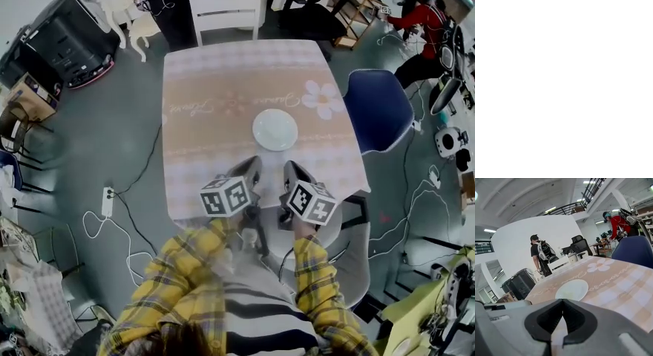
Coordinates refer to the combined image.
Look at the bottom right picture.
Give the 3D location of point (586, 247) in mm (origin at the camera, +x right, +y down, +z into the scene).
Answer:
(587, -527, 1488)

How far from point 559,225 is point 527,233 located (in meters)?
1.181

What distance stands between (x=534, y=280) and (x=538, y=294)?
1791mm

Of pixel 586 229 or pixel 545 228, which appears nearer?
pixel 545 228

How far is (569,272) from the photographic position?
0.448 meters

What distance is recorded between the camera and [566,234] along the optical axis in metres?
1.860

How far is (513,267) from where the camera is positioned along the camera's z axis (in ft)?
6.503

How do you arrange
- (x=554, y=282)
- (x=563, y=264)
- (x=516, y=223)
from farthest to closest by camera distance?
(x=516, y=223) → (x=563, y=264) → (x=554, y=282)

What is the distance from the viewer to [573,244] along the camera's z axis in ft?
4.844

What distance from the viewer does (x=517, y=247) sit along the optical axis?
185.2 centimetres

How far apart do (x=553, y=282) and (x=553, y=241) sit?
1747mm

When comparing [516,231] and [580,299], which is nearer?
[580,299]

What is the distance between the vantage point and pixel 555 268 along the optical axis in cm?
94.9

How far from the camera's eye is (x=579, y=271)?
15.23 inches

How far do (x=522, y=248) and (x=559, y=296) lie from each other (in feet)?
7.755

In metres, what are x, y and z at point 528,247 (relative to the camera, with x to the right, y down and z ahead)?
(-1.277, -0.717, 1.875)

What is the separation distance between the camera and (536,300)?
0.965 feet

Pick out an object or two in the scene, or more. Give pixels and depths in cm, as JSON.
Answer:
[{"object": "plate", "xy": [572, 289], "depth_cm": 24.7}]
